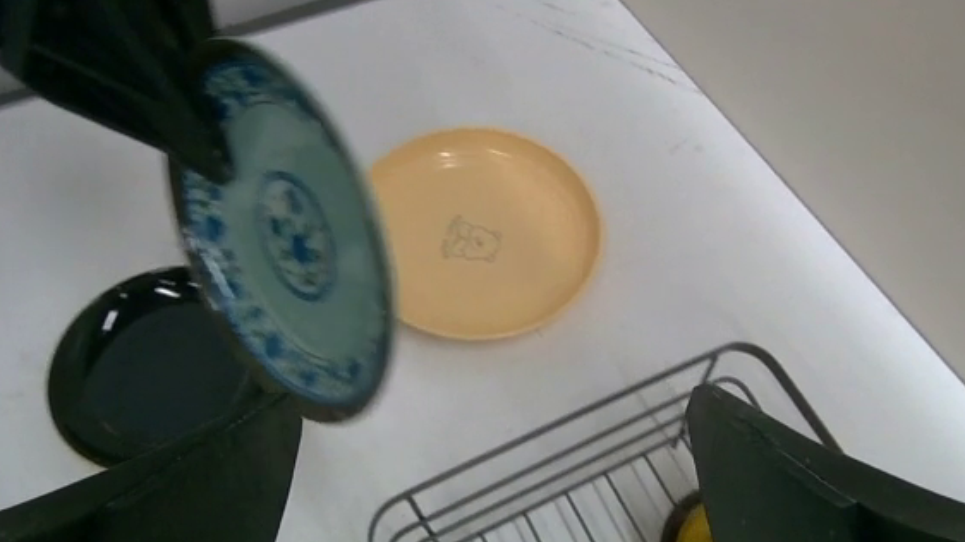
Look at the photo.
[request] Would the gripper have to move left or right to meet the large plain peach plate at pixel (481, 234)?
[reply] left
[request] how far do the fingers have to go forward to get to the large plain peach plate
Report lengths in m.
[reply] 0.321
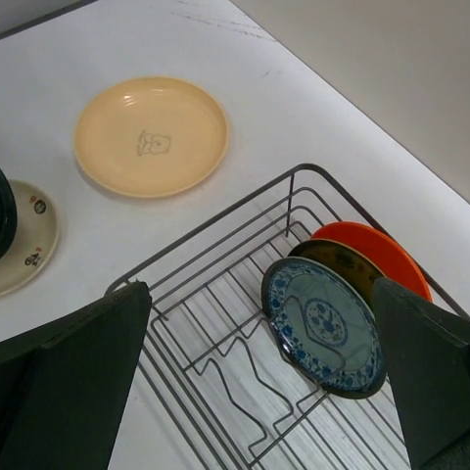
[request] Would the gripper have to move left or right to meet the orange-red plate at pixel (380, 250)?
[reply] right
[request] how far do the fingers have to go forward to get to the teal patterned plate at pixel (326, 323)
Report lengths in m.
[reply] 0.094
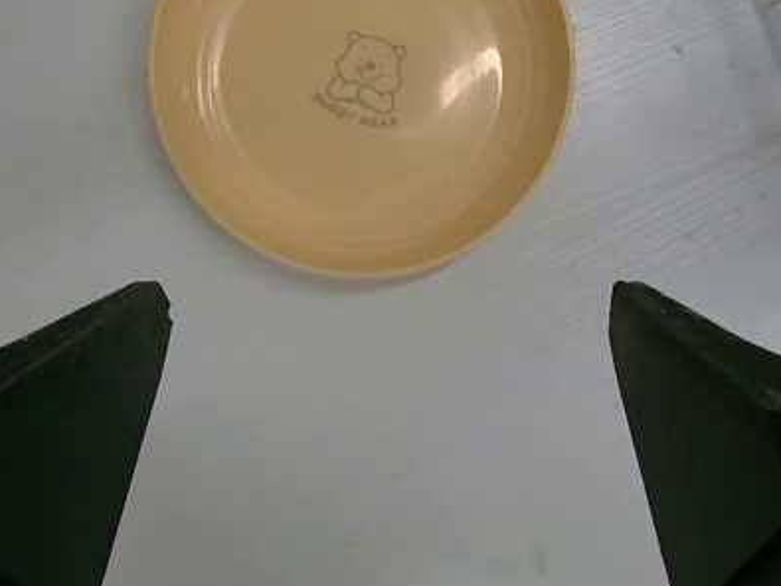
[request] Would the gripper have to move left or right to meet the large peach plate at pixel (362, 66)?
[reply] left
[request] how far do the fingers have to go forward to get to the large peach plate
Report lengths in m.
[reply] 0.216
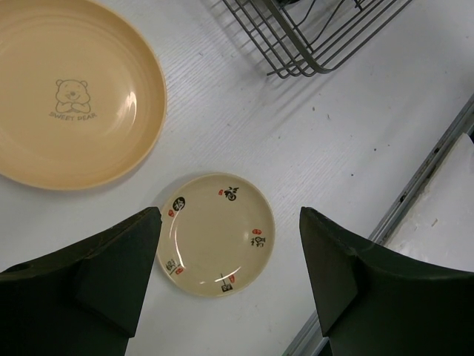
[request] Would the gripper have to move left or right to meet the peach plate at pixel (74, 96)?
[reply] left
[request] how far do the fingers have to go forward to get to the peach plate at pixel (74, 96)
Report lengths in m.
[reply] 0.188
